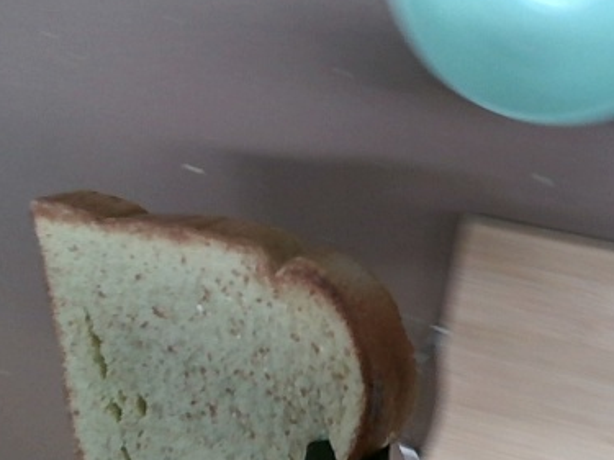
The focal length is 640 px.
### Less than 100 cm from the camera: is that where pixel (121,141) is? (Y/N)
Y.

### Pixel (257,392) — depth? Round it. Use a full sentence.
In this image, the depth of pixel (257,392) is roughly 17 cm.

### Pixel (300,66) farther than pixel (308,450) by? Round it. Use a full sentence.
The difference in camera distance, pixel (300,66) minus pixel (308,450), is 18 cm.

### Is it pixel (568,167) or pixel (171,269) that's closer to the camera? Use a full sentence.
The nearer to the camera, of pixel (568,167) and pixel (171,269), is pixel (171,269).

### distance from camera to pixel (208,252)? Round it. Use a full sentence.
In this image, the depth of pixel (208,252) is roughly 17 cm.

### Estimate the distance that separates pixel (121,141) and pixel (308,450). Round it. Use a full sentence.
The real-world distance between pixel (121,141) and pixel (308,450) is approximately 28 cm.

